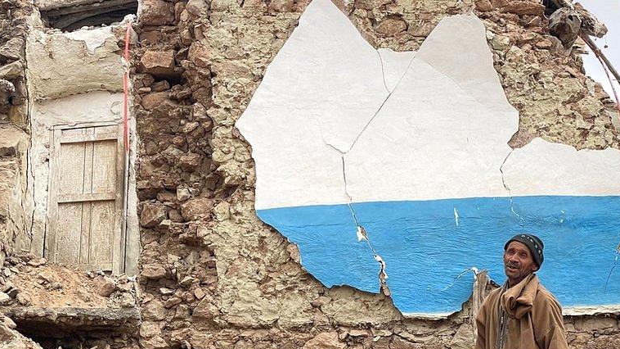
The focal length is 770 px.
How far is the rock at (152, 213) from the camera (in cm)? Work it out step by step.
Edges: (139, 216), (168, 216)
True size ≈ 20.6 cm
Size in the image = 168 − 139 = 29 px
Depth = focal length × true size / size in the image = 770 × 20.6 / 29 = 547.0 cm
